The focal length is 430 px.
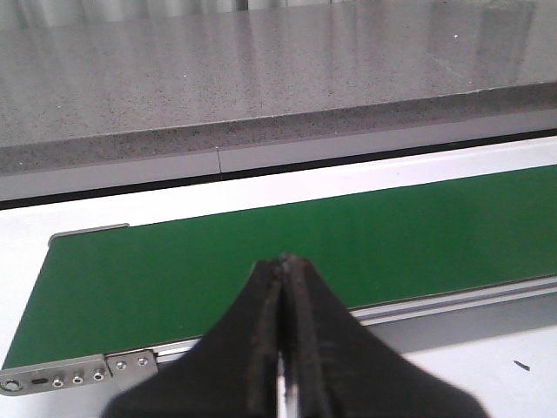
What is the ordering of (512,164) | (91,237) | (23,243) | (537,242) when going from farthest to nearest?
1. (512,164)
2. (23,243)
3. (91,237)
4. (537,242)

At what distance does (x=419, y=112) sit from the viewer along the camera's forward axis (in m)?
0.604

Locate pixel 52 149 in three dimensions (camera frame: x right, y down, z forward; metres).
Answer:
(-0.291, -0.052, 0.553)

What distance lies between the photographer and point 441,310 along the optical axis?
358mm

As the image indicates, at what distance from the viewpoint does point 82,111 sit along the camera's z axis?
2.024 ft

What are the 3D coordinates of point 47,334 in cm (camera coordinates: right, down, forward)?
(-18.1, 11.4, 33.7)

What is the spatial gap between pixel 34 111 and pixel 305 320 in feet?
2.169

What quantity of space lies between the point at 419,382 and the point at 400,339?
0.360m

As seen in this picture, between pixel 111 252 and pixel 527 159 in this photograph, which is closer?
pixel 111 252

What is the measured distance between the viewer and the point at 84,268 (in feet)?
1.293

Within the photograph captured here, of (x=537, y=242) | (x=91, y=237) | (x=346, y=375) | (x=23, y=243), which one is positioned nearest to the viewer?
(x=346, y=375)

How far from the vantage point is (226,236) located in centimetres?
42.0

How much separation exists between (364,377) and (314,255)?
0.329 metres

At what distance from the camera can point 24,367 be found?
31.3cm

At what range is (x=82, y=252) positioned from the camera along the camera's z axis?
0.411 meters

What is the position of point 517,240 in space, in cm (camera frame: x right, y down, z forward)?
(21.5, 4.6, 38.8)

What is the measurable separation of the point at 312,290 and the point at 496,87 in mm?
615

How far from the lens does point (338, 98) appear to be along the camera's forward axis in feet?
1.991

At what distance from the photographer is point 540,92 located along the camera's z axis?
0.609 m

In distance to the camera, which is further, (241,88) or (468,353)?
(241,88)

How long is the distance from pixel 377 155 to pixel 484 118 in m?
0.160

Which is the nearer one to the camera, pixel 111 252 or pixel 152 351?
pixel 152 351

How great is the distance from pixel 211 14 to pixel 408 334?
2.999 ft
